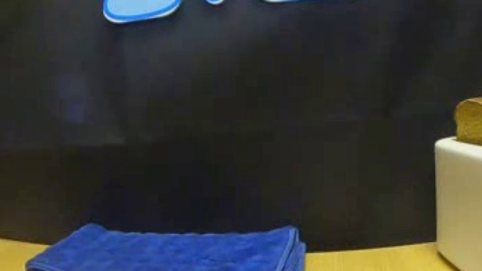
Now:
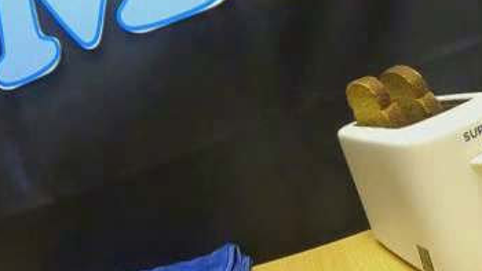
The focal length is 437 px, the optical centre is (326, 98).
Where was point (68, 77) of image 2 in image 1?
[181, 25]
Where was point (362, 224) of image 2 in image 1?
[429, 235]
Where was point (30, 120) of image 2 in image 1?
[129, 57]
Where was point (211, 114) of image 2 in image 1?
[313, 97]
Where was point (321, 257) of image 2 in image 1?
[379, 259]
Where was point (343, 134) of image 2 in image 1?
[442, 145]
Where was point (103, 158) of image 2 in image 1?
[192, 115]
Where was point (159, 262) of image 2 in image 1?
[211, 228]
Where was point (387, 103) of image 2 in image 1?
out of view
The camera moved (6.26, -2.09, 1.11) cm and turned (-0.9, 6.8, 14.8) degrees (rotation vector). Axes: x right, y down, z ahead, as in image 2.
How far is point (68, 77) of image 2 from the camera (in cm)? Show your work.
Same point in image 1: (181, 25)
Lens distortion: too large to triangulate
Depth by eye ≈ 49.5 cm
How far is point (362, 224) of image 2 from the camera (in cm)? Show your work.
Same point in image 1: (429, 235)
Lens distortion: too large to triangulate
Depth by eye ≈ 57.4 cm
